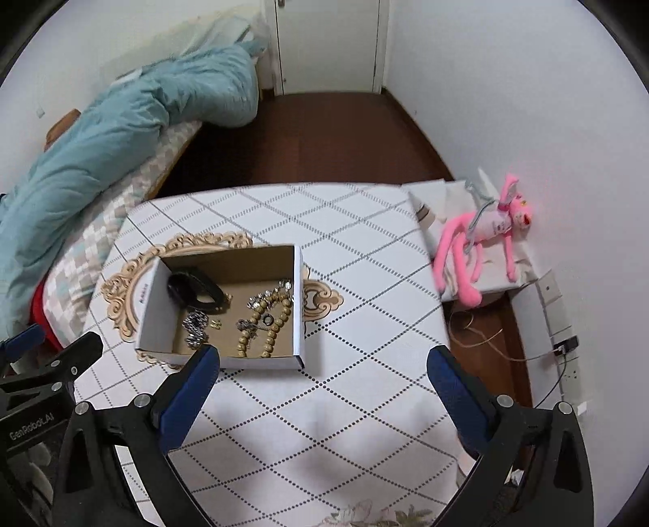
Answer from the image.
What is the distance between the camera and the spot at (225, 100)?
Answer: 74 cm
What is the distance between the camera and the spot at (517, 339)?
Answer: 62 cm
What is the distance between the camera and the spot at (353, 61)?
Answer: 148 cm
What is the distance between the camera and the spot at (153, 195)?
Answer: 53 cm
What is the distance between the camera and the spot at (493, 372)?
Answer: 63 cm
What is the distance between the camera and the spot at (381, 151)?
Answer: 122 cm
